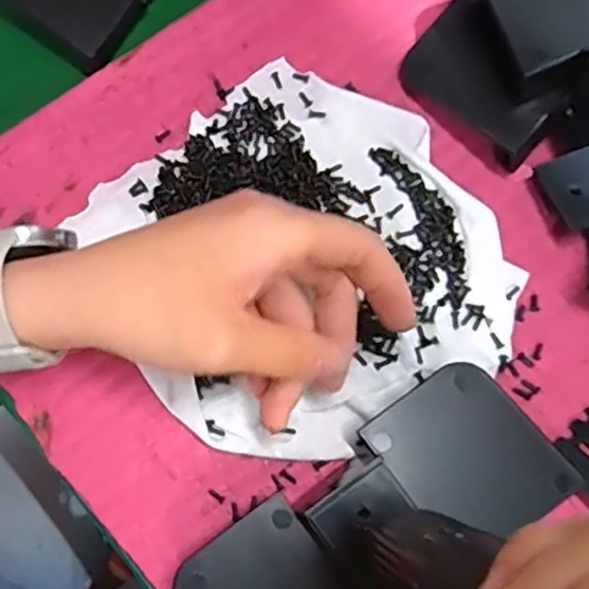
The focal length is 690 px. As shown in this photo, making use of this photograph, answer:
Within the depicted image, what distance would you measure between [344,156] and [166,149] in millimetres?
85

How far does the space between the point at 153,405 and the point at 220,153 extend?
12.3 cm

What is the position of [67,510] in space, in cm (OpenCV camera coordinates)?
(-18.1, 17.2, 52.2)

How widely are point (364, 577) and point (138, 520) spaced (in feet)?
0.315

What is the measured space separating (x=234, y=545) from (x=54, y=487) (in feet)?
0.994

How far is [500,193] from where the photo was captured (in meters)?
0.354

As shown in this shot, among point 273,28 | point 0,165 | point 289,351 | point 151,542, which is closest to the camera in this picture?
point 289,351

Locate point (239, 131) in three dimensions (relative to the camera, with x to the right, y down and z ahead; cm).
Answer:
(-2.8, -7.8, 33.6)

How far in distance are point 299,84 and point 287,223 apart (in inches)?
5.12

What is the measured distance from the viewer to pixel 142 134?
1.087 feet

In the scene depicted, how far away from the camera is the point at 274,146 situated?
1.104 feet

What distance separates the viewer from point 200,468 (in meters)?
0.298

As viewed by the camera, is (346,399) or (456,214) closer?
(346,399)

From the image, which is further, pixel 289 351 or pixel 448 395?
pixel 448 395

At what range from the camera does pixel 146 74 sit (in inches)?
13.47

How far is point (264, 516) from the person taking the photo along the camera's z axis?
277 millimetres

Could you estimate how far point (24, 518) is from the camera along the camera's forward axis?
50.4 centimetres

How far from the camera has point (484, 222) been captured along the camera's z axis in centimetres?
34.2

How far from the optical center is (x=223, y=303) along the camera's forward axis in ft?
0.779

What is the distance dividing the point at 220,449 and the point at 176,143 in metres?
0.147

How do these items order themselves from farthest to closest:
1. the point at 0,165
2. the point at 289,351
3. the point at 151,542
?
the point at 0,165
the point at 151,542
the point at 289,351

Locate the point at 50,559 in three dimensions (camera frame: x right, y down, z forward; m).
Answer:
(-0.188, 0.204, 0.501)
